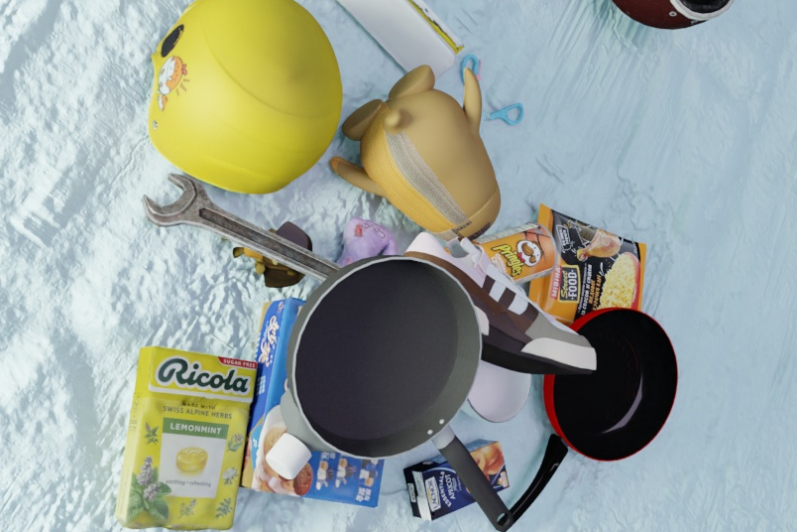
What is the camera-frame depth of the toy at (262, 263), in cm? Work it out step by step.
Edges: (233, 255), (311, 242)
Actual span across the view ≈ 8.8 cm
Apparent span = √((311 − 233)² + (255 − 242)²) = 79 px
Focal length ≈ 910 px
Distance = focal length × actual span / apparent span = 910 × 8.8 / 79 = 101.4 cm
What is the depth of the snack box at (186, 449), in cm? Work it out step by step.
Edges: (199, 353), (172, 529)
Actual span across the view ≈ 18.2 cm
Apparent span = √((199 − 172)² + (529 − 353)²) = 178 px
Distance = focal length × actual span / apparent span = 910 × 18.2 / 178 = 93.0 cm
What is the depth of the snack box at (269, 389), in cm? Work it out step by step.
Edges: (301, 299), (301, 497)
Actual span across the view ≈ 21.8 cm
Apparent span = 497 − 299 = 198 px
Distance = focal length × actual span / apparent span = 910 × 21.8 / 198 = 100.2 cm
